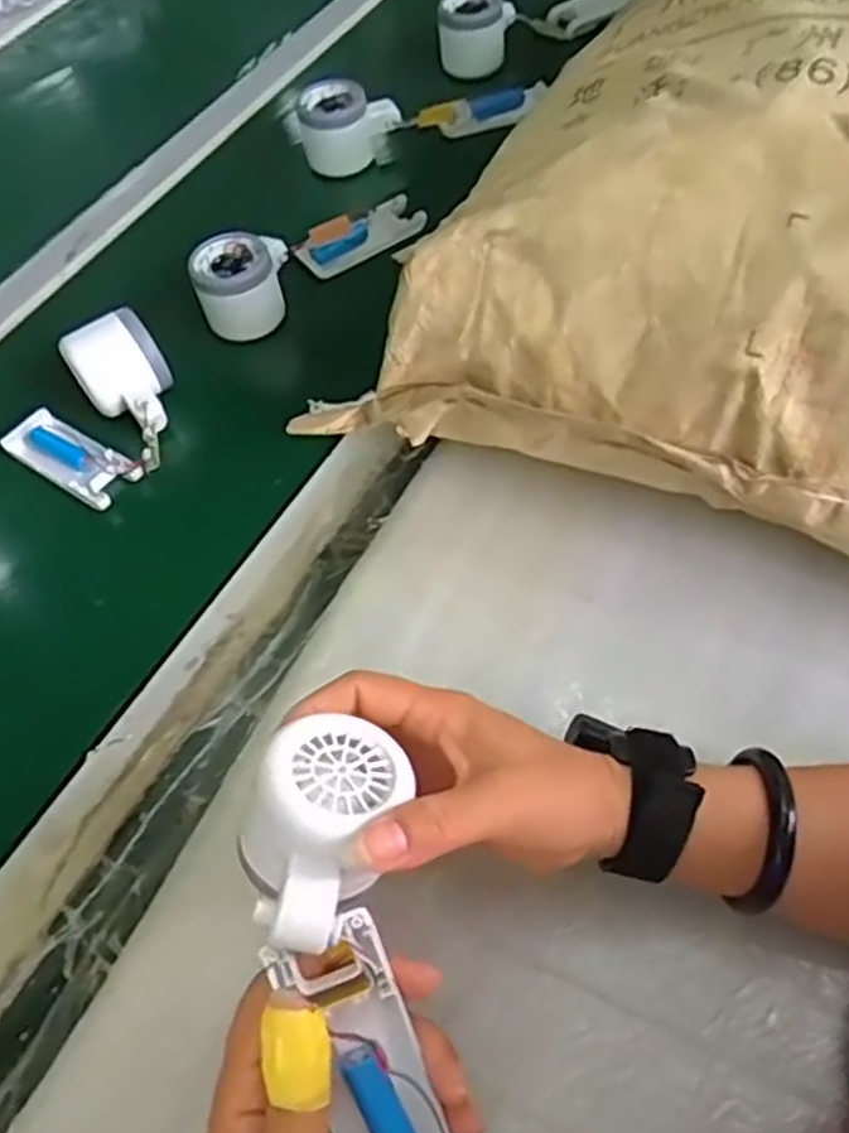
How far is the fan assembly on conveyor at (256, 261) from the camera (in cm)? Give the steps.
Edge pixels: (188, 272), (427, 220)
Physical size ≈ 18.5 cm
Size in pixels = √((427 - 188)² + (272 - 220)²) = 245 px
Focal length ≈ 840 px
Distance from the camera = focal length · physical size / size in pixels = 840 · 18.5 / 245 = 63.4 cm
